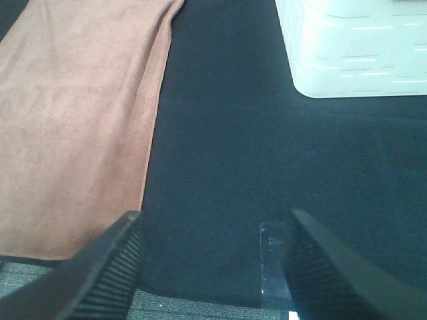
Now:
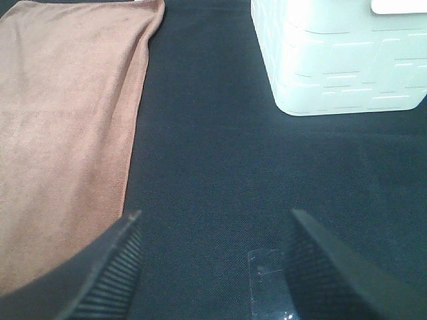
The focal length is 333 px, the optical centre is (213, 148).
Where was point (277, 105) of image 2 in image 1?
[296, 87]
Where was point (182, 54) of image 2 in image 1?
[204, 34]
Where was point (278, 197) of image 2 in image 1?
[291, 175]
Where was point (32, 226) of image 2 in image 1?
[64, 191]
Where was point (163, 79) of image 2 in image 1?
[185, 58]
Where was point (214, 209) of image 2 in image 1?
[230, 183]
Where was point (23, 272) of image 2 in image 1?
[56, 231]
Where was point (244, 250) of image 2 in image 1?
[257, 222]
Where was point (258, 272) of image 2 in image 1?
[269, 241]
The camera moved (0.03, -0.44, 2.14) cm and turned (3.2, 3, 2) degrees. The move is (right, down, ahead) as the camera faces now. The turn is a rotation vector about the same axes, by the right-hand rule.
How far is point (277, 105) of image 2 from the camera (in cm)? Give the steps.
In image 1: (296, 87)
Lens distortion: small
Corrected for the turn = (296, 87) rotated by (-3.2, -3, -2) degrees = (275, 104)
Parallax in x = 275 - 277 = -2 px, too small to triangulate
Estimated depth ≈ 45.5 cm
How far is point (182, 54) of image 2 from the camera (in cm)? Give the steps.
In image 1: (204, 34)
Lens distortion: small
Corrected for the turn = (204, 34) rotated by (-3.2, -3, -2) degrees = (183, 55)
Parallax in x = 183 - 182 = 1 px, too small to triangulate
Estimated depth ≈ 52.6 cm
